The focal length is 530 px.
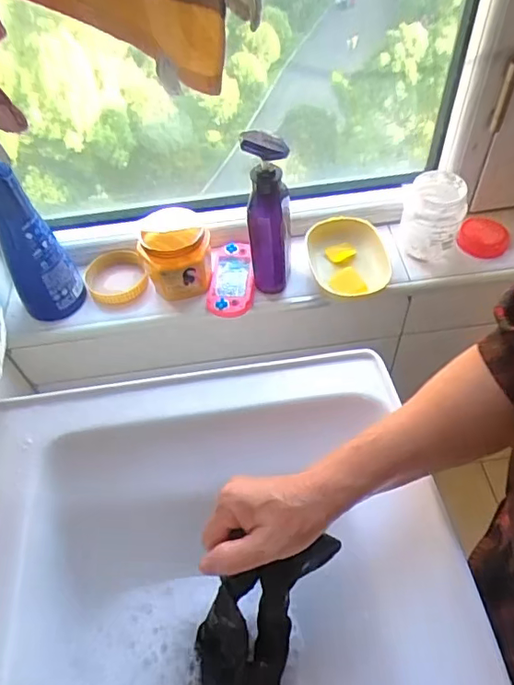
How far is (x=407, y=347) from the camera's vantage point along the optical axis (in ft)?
2.878

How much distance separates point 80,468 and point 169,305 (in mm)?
300

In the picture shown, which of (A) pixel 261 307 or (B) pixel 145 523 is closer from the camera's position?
(B) pixel 145 523

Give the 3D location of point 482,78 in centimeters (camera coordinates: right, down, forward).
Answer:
(28.6, -33.6, 67.7)

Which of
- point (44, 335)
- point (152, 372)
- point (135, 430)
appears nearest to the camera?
point (135, 430)

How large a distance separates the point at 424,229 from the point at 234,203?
0.291 m

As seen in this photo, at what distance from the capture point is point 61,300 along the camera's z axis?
0.740m

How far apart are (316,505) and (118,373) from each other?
1.719 ft

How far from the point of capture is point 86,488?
20.57 inches

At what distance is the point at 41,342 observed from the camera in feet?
2.492

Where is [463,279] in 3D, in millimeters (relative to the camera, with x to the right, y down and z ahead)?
(299, -91, 770)

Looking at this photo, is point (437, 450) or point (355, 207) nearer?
point (437, 450)

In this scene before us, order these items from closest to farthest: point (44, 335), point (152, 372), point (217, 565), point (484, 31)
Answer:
point (217, 565), point (484, 31), point (44, 335), point (152, 372)

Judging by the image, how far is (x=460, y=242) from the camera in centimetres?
79.3

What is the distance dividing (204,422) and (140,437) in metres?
0.065

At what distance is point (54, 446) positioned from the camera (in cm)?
51.7

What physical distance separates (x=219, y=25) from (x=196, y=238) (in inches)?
11.88

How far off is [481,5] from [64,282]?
62.4 cm

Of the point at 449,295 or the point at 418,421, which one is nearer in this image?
the point at 418,421

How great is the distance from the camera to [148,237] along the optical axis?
27.51 inches

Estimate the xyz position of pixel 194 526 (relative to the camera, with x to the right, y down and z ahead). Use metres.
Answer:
(-0.064, 0.188, 0.545)

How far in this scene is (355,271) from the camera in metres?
0.768

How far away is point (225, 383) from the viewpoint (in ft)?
1.770
